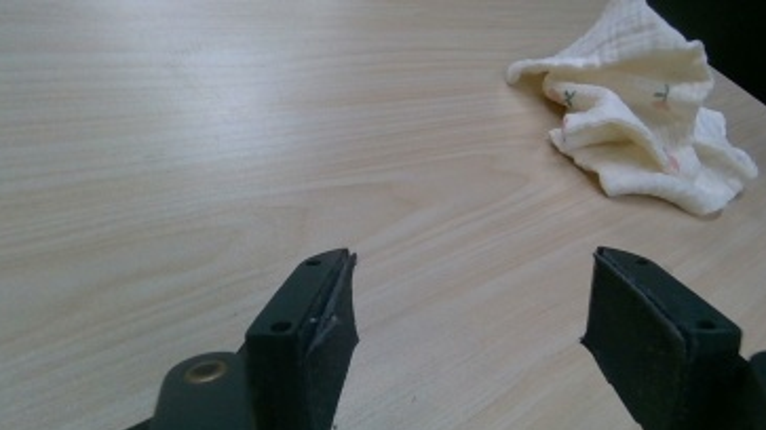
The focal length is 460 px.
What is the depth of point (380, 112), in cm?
26.5
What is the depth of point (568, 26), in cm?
46.6
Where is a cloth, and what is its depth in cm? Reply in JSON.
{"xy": [627, 79], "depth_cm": 30.7}
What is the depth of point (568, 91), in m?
0.31
